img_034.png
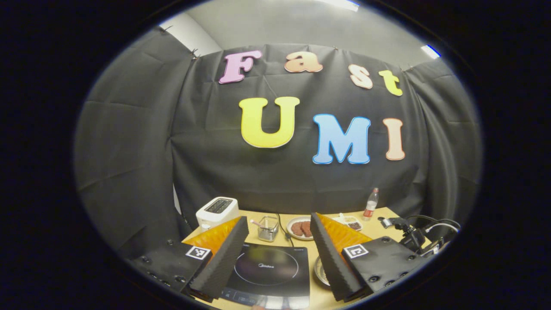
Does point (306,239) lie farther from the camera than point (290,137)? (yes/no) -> no
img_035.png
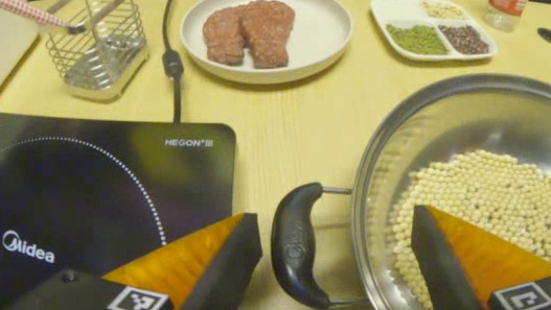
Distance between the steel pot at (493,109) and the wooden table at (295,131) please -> About 19.0 centimeters.
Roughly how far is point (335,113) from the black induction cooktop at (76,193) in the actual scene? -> Straight line: 25.7 centimeters.
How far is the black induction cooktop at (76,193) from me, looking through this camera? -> The black induction cooktop at (76,193) sits about 22.3 centimeters away.
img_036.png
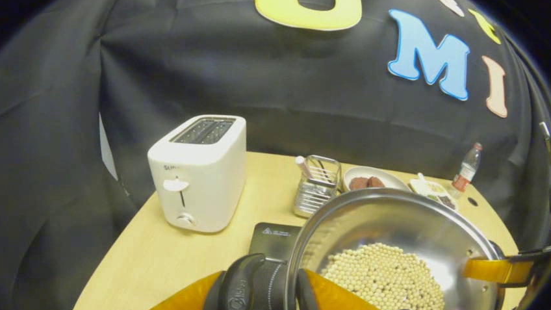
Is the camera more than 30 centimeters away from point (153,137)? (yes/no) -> yes
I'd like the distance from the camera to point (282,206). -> 46.8 centimeters.
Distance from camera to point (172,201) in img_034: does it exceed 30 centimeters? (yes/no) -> yes
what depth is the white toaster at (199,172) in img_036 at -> Its depth is about 29.9 centimeters.
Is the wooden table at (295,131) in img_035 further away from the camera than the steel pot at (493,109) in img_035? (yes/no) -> yes
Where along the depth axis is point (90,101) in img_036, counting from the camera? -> It's roughly 42.4 centimeters from the lens.
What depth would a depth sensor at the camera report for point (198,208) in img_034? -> Approximately 82.5 centimeters.
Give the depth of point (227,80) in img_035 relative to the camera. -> Looks like 37.1 centimeters.
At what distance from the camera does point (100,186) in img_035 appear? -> Somewhere near 22.8 centimeters.
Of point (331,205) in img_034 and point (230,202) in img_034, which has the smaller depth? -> It's point (230,202) in img_034.
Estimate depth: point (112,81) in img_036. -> Its depth is about 48.5 centimeters.
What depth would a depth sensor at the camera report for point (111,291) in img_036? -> Looks like 18.7 centimeters.
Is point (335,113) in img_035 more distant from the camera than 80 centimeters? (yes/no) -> no
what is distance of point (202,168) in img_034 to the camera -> It's roughly 81.9 centimeters from the lens.
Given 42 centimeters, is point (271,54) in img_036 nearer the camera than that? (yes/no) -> no
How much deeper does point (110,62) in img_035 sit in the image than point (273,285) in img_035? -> Roughly 8.9 centimeters.
